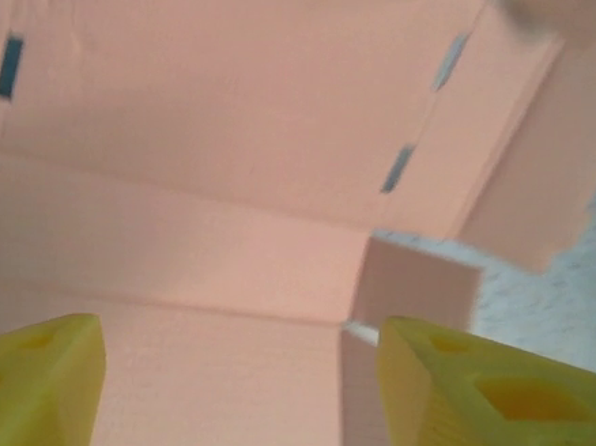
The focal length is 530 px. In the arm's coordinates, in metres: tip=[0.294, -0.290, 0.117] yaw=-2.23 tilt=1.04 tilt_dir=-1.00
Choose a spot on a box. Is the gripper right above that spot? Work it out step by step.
Box: at (242, 82)
Where the gripper would land: (87, 376)
Offset right in the image ≈ 0.025 m
Offset up in the image ≈ 0.089 m
Image right, in the arm's axes = (cos(yaw), sin(yaw)) = (cos(-2.23), sin(-2.23)) = (-0.612, -0.790)
Image up, in the arm's axes = (-sin(yaw), cos(yaw)) = (0.790, -0.612)
Move = offset right × image right + offset up × image up = 0.025 × (-0.612, -0.790) + 0.089 × (0.790, -0.612) = (0.055, -0.074) m
Goal = tip + move = (0.294, -0.290) + (0.055, -0.074) = (0.349, -0.364) m
Length of the move = √(0.055² + (-0.074)²) = 0.092 m
Lined up (within 0.02 m)? 0.092 ≥ 0.02, so no
